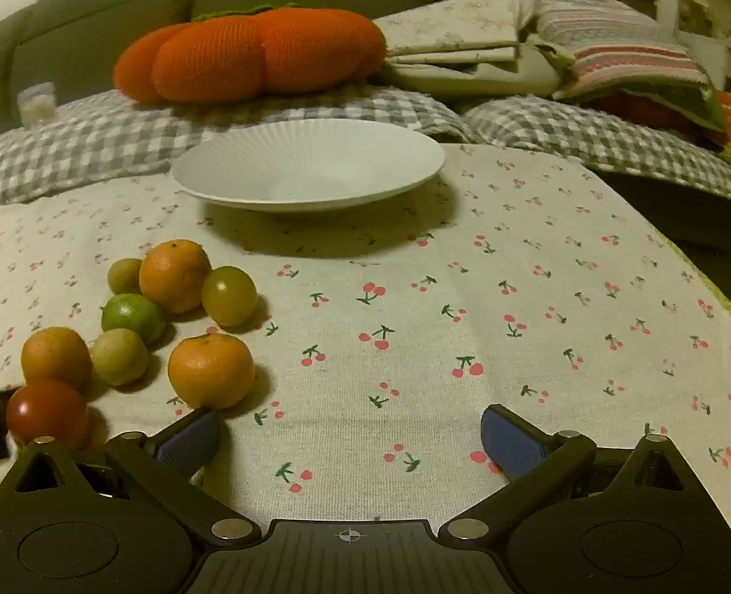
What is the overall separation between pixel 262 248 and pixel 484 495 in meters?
0.20

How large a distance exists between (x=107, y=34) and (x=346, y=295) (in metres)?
1.04

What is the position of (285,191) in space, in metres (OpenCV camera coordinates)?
(-0.067, -0.089, 0.326)

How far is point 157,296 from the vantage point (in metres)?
0.19

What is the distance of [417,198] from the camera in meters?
0.32

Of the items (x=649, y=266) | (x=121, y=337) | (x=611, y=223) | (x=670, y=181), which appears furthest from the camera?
(x=670, y=181)

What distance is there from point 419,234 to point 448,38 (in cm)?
44.6

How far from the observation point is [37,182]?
0.36 metres

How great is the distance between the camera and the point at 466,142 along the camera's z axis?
0.39 meters

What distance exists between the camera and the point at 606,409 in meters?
0.15

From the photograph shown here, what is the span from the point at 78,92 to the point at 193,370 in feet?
3.42

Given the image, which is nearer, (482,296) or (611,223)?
(482,296)

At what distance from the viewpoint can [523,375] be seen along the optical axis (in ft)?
0.56

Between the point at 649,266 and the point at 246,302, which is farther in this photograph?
the point at 649,266

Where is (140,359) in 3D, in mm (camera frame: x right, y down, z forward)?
(-102, 28, 161)

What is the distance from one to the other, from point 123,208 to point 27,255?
103 millimetres

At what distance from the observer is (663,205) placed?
472 millimetres

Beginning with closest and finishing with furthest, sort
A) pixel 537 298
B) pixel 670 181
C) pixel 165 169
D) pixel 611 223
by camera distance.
pixel 537 298 < pixel 611 223 < pixel 165 169 < pixel 670 181

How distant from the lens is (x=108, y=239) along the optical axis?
0.27 metres

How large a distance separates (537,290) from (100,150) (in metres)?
0.47

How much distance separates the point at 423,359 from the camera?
0.590 ft

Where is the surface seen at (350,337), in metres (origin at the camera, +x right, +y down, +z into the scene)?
(-0.007, 0.019, 0.191)

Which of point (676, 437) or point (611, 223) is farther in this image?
point (611, 223)
